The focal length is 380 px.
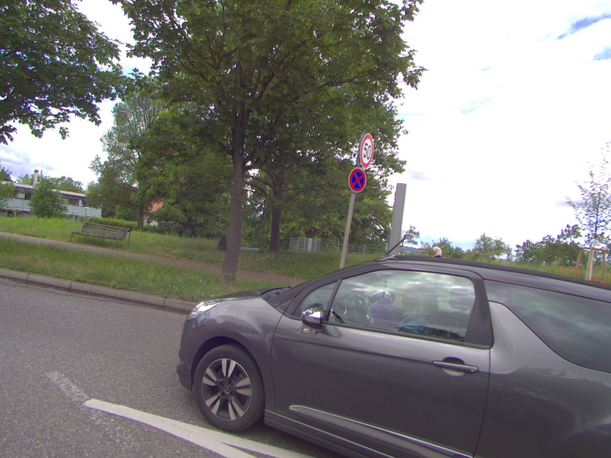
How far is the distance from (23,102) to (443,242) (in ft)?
163

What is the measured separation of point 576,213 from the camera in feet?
43.1

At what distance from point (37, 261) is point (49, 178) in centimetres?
4742

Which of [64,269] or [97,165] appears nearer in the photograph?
[64,269]

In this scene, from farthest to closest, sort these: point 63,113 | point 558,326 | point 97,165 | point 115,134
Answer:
point 115,134
point 97,165
point 63,113
point 558,326

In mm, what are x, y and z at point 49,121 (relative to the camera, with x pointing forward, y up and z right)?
(12615, 3546, -8804)

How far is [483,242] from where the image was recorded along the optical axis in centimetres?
5512

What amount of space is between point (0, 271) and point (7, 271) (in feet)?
0.51

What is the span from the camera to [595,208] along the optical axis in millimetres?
12830

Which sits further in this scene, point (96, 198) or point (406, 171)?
point (96, 198)

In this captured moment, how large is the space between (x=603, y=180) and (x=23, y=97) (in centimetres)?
1716

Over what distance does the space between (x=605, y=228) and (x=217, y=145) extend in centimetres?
1231

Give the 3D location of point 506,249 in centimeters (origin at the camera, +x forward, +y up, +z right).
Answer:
(4569, -229, 2364)

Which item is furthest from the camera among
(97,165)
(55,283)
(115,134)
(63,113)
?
(115,134)

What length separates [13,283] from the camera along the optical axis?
274 inches

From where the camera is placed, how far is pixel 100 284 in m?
7.01

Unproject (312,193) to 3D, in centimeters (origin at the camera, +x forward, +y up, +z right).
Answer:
(1898, 170, 33)

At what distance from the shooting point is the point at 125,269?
8.93 m

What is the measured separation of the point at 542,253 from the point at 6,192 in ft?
295

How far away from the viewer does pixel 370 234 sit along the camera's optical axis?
4925cm

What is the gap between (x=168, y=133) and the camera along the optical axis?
9.00 m

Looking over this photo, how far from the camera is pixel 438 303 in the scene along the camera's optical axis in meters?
2.68

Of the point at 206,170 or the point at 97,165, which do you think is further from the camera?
the point at 97,165
